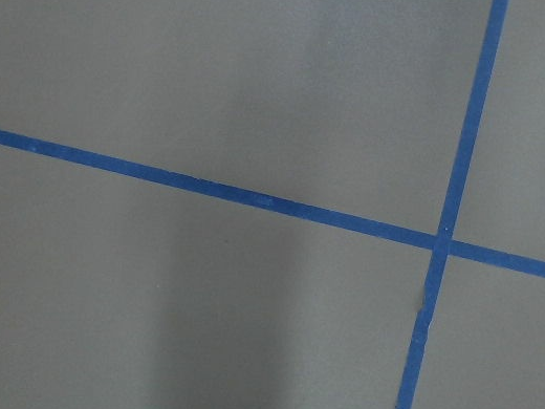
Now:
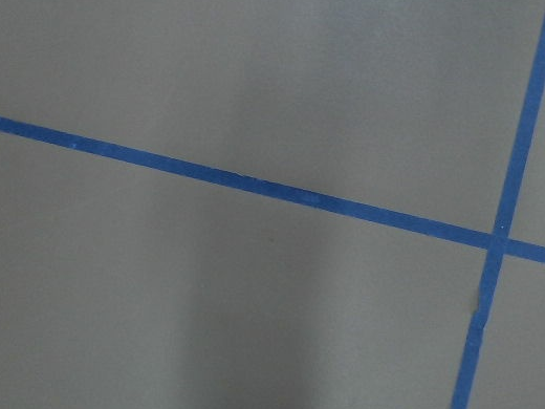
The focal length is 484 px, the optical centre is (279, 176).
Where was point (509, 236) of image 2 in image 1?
[453, 237]
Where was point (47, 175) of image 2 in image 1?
[7, 178]
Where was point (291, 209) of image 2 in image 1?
[247, 211]
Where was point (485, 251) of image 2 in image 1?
[430, 251]
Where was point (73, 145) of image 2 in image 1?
[33, 148]
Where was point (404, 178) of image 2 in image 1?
[354, 182]
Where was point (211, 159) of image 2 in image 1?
[168, 163]
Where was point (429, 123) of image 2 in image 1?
[378, 129]
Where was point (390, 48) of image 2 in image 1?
[341, 58]
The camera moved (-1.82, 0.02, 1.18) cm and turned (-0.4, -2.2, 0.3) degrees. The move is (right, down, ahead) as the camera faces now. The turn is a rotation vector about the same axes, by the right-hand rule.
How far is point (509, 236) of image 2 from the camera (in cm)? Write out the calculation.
Same point in image 1: (453, 237)
Lens distortion: small
With the camera's turn undone = (453, 237) rotated by (0.4, 2.2, -0.3) degrees = (474, 233)
Shift in x = 474 - 509 = -35 px
Pixels from centre = 474 - 279 = 195 px
Depth = (focal length * move right - pixels from centre * move ahead) / shift = (484 * (-1.82) - 195 * 1.18) / (-35) = (-880.88 - 230.1) / (-35) = -1110.98 / (-35) = 31.7 cm
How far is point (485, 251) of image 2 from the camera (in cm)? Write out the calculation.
Same point in image 1: (430, 251)
Lens distortion: small
With the camera's turn undone = (430, 251) rotated by (0.4, 2.2, -0.3) degrees = (451, 248)
Shift in x = 451 - 485 = -34 px
Pixels from centre = 451 - 279 = 172 px
Depth = (focal length * move right - pixels from centre * move ahead) / shift = (484 * (-1.82) - 172 * 1.18) / (-34) = (-880.88 - 202.96) / (-34) = -1083.84 / (-34) = 31.9 cm
